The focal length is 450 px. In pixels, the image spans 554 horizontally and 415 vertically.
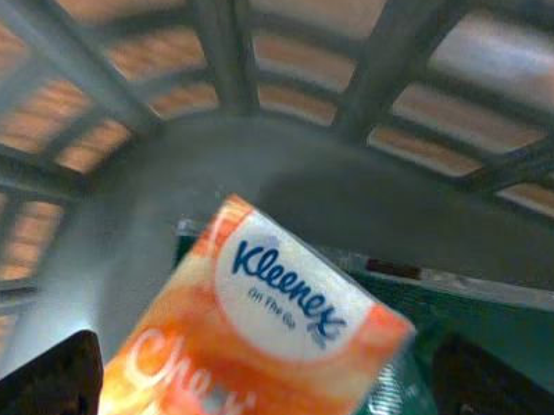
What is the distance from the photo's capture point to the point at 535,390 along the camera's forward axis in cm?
6.8

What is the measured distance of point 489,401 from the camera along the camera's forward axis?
7.3 cm

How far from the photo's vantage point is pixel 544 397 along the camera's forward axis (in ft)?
0.217

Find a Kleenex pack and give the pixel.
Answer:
[274, 296]

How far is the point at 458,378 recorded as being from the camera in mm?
83

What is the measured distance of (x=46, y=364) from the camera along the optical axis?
3.01 inches

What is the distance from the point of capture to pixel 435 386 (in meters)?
0.096

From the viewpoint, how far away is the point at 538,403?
64 millimetres
